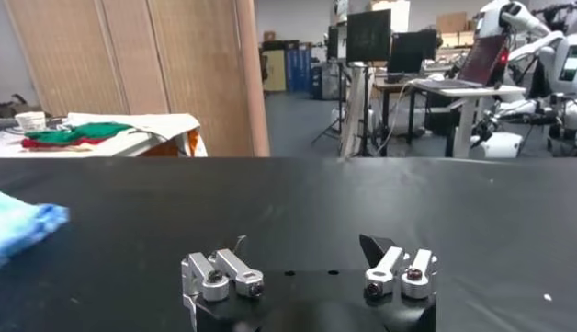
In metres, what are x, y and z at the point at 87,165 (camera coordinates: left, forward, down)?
(0.488, 0.733, -0.002)

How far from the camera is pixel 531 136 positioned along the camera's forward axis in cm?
314.3

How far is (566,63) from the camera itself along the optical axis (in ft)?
4.764

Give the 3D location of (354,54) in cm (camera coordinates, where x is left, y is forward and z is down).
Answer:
(-46.9, 216.2, -79.2)

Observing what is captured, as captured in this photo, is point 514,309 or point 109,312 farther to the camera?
point 109,312

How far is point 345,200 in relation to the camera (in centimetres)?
48.0

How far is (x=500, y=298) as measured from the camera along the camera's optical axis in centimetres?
28.3

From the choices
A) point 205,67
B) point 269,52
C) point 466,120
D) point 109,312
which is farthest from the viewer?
point 269,52

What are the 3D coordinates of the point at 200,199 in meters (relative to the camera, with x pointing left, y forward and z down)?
(0.152, 0.522, 0.057)

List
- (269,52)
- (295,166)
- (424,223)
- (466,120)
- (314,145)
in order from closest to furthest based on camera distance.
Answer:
1. (424,223)
2. (295,166)
3. (466,120)
4. (314,145)
5. (269,52)

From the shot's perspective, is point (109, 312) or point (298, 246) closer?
point (109, 312)

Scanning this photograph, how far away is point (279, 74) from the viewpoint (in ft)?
21.180

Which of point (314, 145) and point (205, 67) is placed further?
point (314, 145)

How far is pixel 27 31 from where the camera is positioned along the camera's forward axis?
1874mm

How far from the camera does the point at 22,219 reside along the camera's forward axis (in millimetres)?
376

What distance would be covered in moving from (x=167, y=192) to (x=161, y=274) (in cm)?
23.2

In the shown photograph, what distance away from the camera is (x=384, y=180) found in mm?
539

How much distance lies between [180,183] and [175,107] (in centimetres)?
147.1

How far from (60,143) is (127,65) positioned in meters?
1.358

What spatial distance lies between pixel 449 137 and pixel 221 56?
67.50 inches

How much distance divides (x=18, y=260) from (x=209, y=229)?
24.7 centimetres

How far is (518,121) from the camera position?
1281 mm

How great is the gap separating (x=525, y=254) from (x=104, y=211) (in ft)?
1.976
